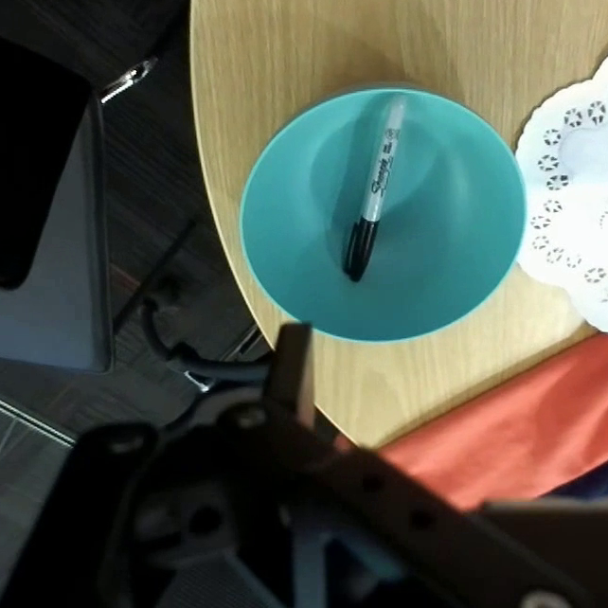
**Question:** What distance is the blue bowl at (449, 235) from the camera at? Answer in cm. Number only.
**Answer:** 47.1

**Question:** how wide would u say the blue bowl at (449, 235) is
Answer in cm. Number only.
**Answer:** 17.1

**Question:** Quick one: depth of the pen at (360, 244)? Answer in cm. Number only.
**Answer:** 44.5

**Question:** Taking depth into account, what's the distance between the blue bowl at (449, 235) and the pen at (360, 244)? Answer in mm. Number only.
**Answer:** 66

